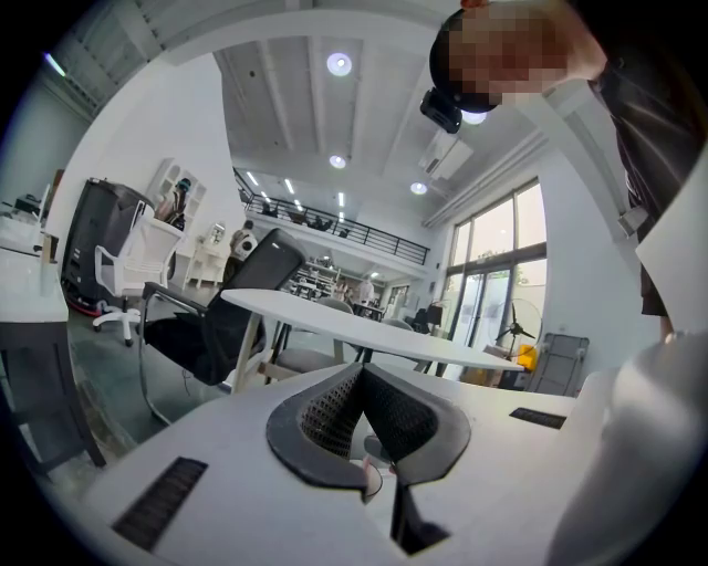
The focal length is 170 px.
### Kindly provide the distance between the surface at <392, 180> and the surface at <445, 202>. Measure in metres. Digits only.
2.10

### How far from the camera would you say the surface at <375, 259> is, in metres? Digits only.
5.68

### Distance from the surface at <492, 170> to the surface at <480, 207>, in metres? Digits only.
1.31

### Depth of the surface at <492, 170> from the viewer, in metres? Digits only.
2.85

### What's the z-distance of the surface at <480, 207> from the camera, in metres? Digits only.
4.01

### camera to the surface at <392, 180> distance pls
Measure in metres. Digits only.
5.53

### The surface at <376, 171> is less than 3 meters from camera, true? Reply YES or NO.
NO

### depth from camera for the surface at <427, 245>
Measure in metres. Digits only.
6.00

